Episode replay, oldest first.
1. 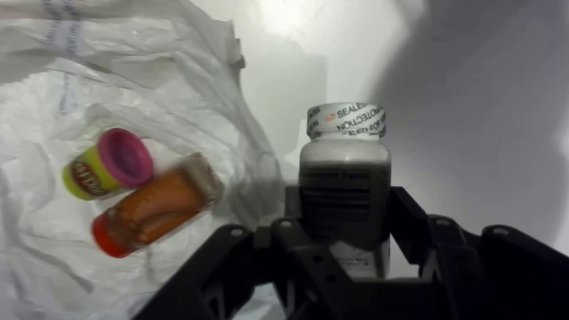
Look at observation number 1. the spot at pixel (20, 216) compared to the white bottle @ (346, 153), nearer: the white bottle @ (346, 153)
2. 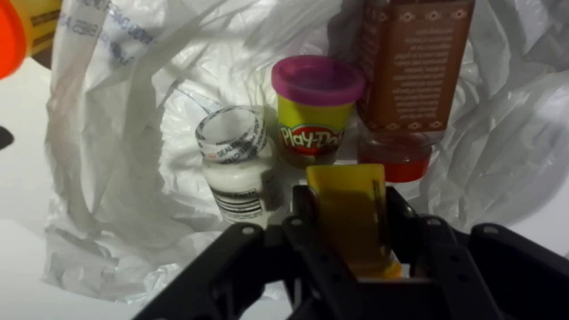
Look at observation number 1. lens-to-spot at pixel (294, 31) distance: 28cm
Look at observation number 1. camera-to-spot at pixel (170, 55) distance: 25cm
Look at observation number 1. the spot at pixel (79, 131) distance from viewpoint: 29cm
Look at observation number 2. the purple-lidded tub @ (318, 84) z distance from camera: 17cm
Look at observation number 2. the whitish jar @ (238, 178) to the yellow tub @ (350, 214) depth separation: 3cm
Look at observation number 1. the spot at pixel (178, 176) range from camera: 26cm
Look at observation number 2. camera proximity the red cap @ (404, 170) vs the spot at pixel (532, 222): the red cap @ (404, 170)
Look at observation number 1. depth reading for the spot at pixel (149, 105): 28cm
